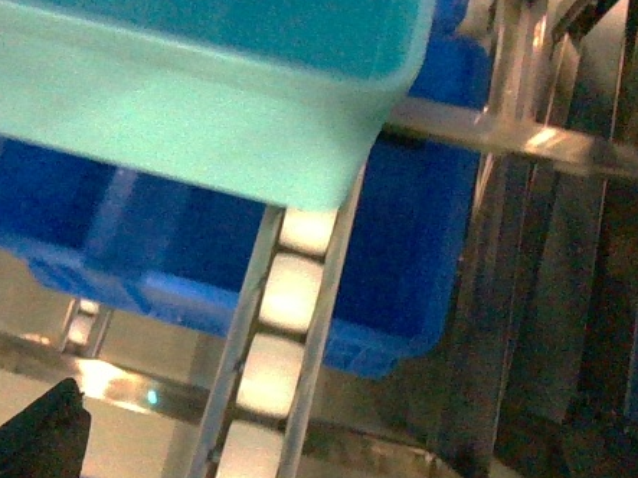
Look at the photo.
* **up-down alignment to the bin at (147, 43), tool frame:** Up: 0.05 meters
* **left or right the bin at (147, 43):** Left
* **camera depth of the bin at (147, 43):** 0.14 meters
